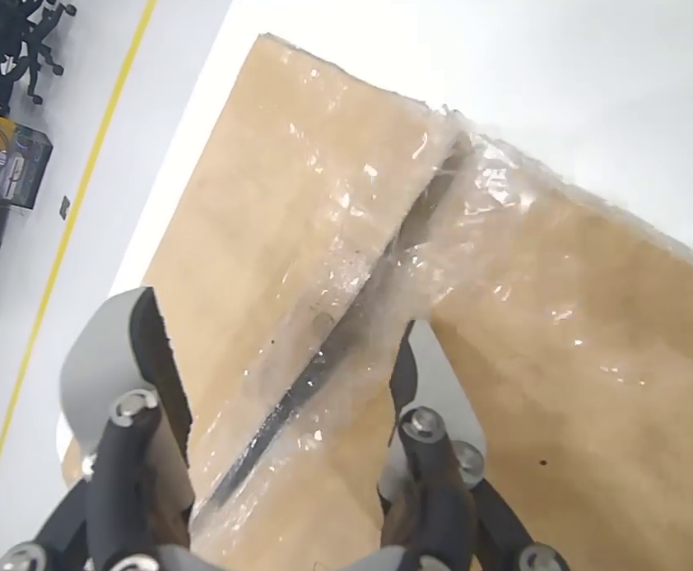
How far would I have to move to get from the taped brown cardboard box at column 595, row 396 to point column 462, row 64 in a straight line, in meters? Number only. 0.278
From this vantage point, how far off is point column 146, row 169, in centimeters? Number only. 165.5
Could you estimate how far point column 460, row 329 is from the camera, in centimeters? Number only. 12.7
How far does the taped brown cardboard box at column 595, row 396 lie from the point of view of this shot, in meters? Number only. 0.107
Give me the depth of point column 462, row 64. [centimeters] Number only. 31.0
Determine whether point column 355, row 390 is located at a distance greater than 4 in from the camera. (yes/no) Yes
